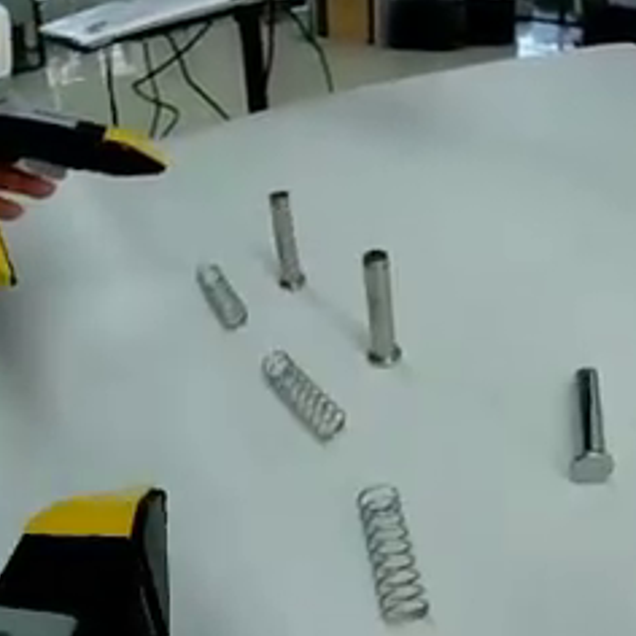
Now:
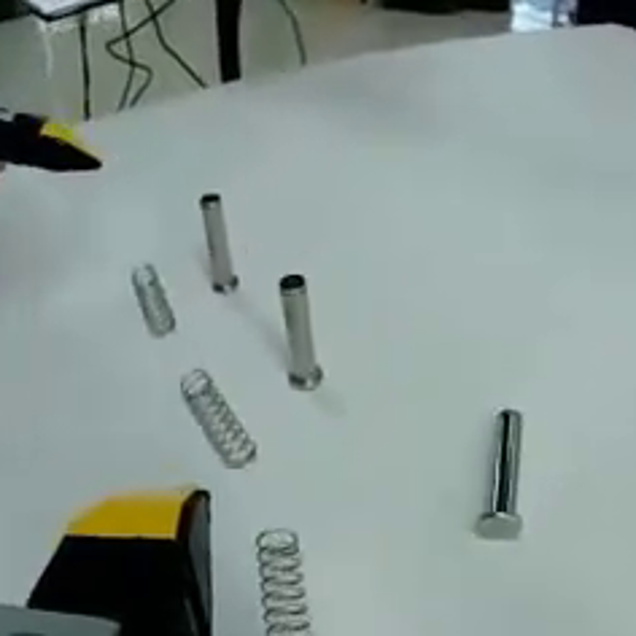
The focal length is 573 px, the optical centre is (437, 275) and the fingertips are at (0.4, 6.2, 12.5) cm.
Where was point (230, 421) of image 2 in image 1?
[317, 396]
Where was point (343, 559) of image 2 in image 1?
[444, 515]
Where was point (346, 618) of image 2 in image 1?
[447, 573]
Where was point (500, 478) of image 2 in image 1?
[587, 426]
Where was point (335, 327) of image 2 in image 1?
[406, 311]
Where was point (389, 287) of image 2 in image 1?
[452, 274]
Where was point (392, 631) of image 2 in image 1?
[499, 576]
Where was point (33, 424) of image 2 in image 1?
[109, 413]
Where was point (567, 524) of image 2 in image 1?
out of view
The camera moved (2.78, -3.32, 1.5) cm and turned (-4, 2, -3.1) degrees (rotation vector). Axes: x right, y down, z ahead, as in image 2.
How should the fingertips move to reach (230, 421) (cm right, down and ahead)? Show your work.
Match in image 1: (317, 396)
Lens distortion: too large to triangulate
Depth ≈ 25.5 cm
Right of the camera ≈ -9.9 cm
Down from the camera ≈ 7.0 cm
From the fingertips = (right, down, depth) − fingertips = (-9.9, 7.0, 25.5) − (0.4, 6.2, 12.5) = (-10.3, 0.8, 13.0) cm
Would the fingertips close on that exact spot? no
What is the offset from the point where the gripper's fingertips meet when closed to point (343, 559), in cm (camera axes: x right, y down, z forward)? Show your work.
Match in image 1: (444, 515)
Lens distortion: too large to triangulate
Depth ≈ 20.1 cm
Right of the camera ≈ -3.7 cm
Down from the camera ≈ 11.1 cm
From the fingertips = (right, down, depth) − fingertips = (-3.7, 11.1, 20.1) − (0.4, 6.2, 12.5) = (-4.1, 4.9, 7.6) cm
Would the fingertips close on that exact spot? no
